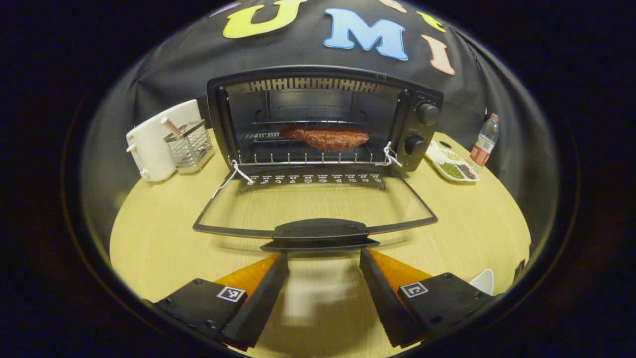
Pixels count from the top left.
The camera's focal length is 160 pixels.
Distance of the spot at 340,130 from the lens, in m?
Roughly 0.239 m.
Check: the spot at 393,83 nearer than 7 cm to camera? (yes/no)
No
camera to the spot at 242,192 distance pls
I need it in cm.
That's 25.0 cm.
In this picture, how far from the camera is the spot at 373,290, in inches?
Roughly 3.5 in.
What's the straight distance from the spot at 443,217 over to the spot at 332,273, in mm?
I get 215 mm.
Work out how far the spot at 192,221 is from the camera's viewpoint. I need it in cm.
19.3 cm from the camera.
